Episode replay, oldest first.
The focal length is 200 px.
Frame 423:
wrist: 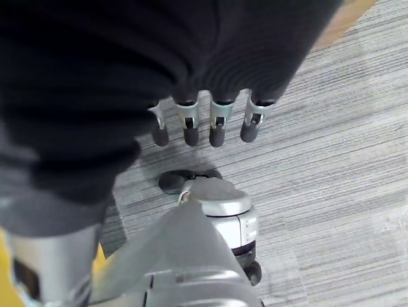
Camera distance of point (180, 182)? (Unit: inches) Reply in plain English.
That's 21.0 inches.
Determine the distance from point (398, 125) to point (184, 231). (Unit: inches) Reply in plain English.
That's roughly 25.6 inches.
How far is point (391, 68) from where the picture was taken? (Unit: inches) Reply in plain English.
I'd say 19.6 inches.
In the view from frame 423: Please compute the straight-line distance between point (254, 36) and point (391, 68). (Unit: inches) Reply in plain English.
That's roughly 26.6 inches.
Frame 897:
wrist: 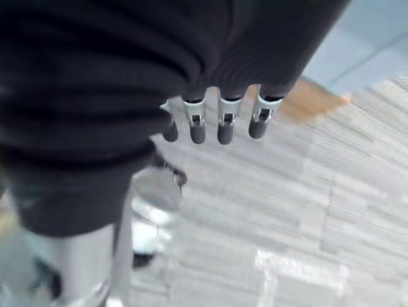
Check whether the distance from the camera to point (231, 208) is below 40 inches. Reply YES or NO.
YES.
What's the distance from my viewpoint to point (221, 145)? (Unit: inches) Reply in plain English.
The depth is 23.5 inches.
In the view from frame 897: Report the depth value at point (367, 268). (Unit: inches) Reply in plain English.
Roughly 27.0 inches.
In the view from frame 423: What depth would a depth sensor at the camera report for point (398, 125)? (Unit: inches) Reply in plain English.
Around 20.1 inches.
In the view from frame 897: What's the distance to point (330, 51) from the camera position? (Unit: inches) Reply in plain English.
Somewhere near 14.5 inches.
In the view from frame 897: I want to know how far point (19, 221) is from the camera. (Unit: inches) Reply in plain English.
I'd say 2.9 inches.
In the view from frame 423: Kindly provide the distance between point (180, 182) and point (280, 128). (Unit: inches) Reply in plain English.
Just about 11.8 inches.
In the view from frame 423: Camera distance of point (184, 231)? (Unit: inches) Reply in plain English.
I'd estimate 6.9 inches.
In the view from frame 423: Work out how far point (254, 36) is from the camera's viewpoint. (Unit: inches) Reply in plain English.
It's about 2.5 inches away.
